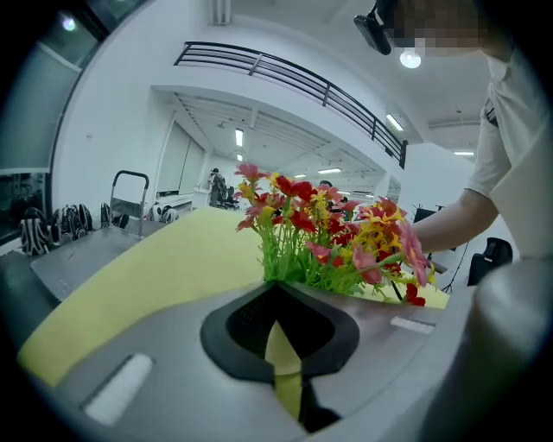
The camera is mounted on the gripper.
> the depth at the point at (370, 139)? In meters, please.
2.27 metres.
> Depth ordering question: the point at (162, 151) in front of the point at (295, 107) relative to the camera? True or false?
False.
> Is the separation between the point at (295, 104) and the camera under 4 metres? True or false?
True.
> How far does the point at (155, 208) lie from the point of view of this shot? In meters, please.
2.29 metres.
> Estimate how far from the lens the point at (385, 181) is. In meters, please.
2.74 metres.
